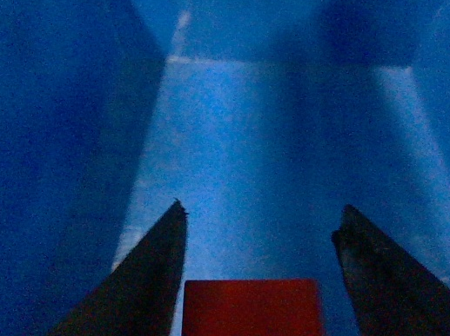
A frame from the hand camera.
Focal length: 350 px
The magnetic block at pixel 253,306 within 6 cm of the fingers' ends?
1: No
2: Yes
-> 2
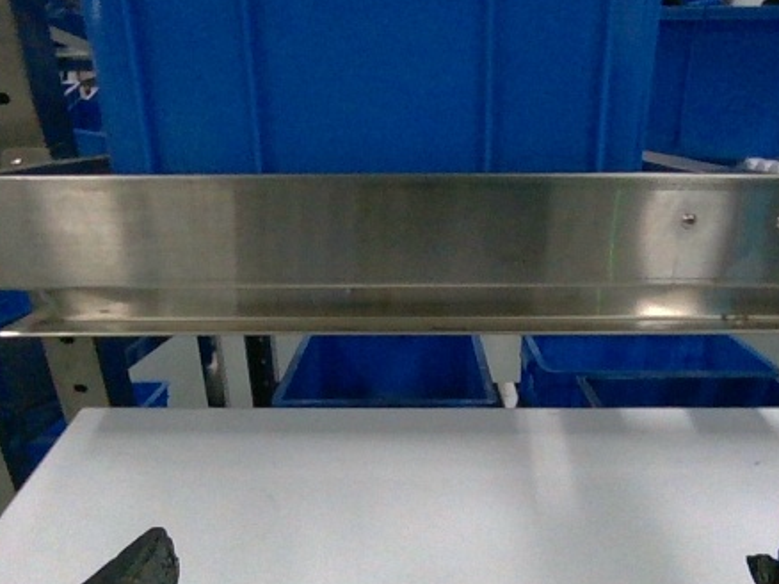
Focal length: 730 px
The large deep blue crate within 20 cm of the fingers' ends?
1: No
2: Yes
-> 1
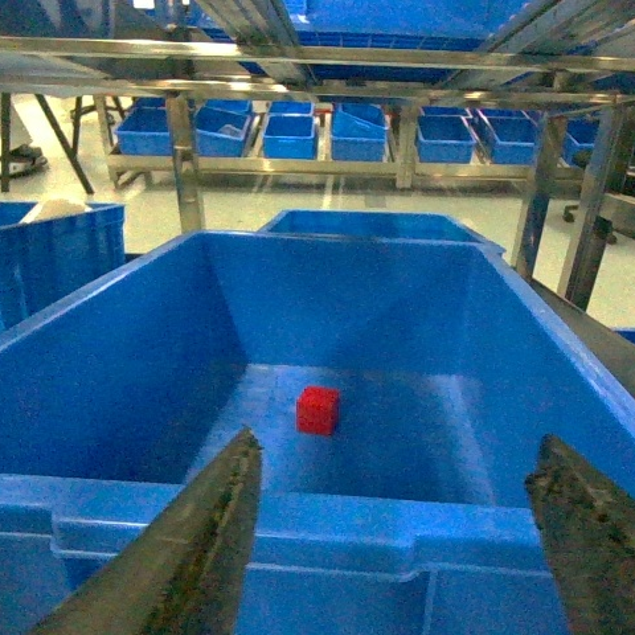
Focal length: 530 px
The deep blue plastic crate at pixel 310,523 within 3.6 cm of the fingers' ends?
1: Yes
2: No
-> 2
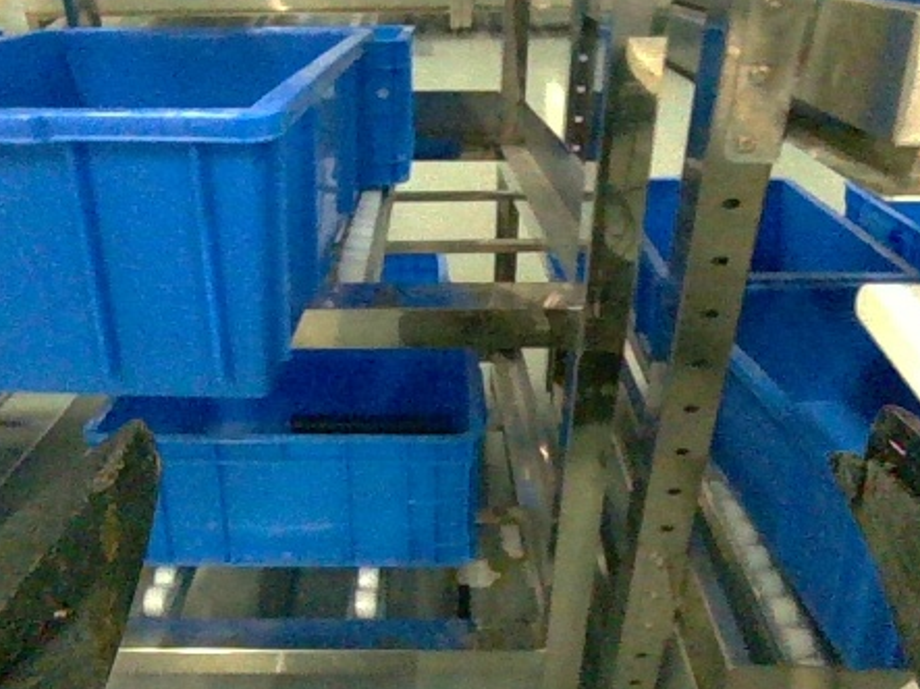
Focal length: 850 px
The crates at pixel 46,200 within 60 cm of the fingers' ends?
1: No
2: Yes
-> 2
